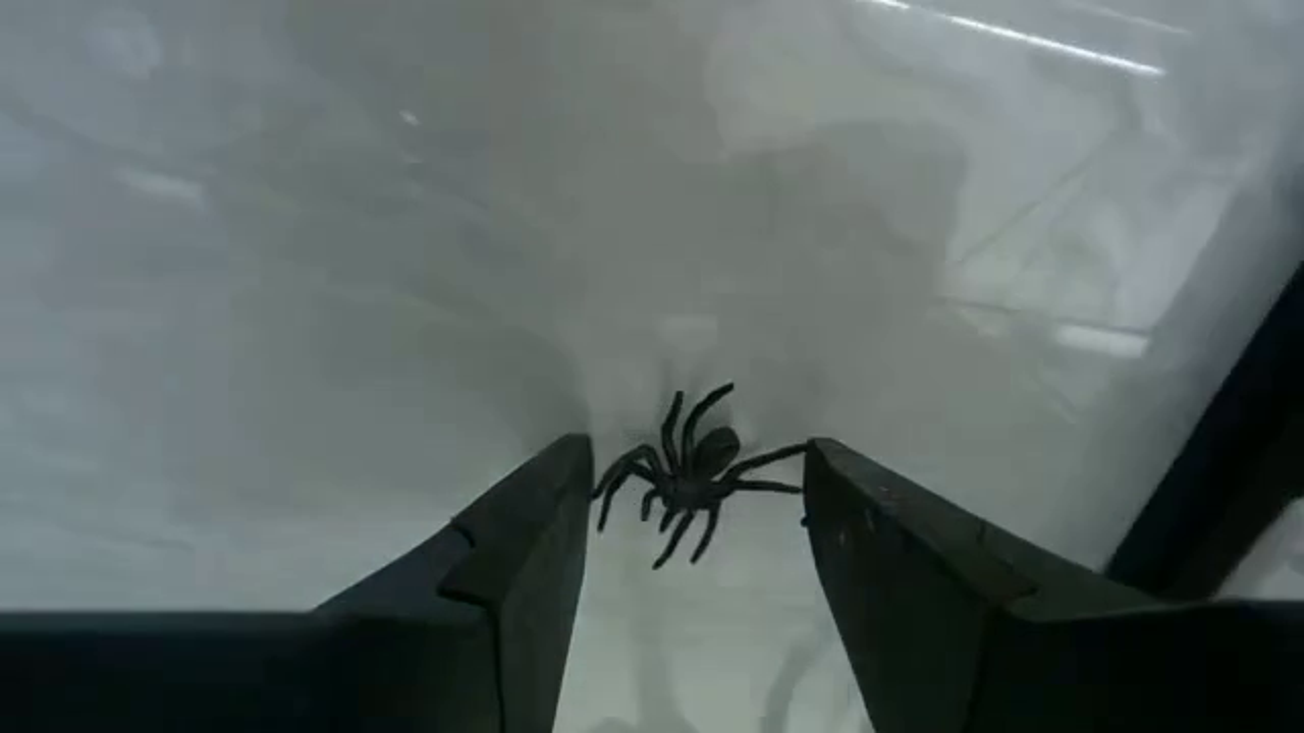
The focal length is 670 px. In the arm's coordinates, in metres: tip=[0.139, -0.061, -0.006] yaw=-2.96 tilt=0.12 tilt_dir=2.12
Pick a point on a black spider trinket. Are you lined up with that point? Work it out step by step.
Black spider trinket: pixel (693, 485)
Spot straight below the gripper: (712, 470)
Error right in the picture ≈ -0.003 m
Error up in the picture ≈ -0.002 m
Picture right, in the arm's axes = (cos(yaw), sin(yaw)) = (cos(-2.96), sin(-2.96)) = (-0.984, -0.181)
Picture up, in the arm's axes = (-sin(yaw), cos(yaw)) = (0.181, -0.984)
Move = error right * picture right + error up * picture up = -0.003 * (-0.984, -0.181) + (-0.002) * (0.181, -0.984) = (0.003, 0.003) m
Target = tip + move = (0.139, -0.061) + (0.003, 0.003) = (0.142, -0.058) m
Length of the move = sqrt(0.003^2 + 0.003^2) = 0.004 m
Lined up (within 0.02 m)? 0.004 < 0.02, so yes
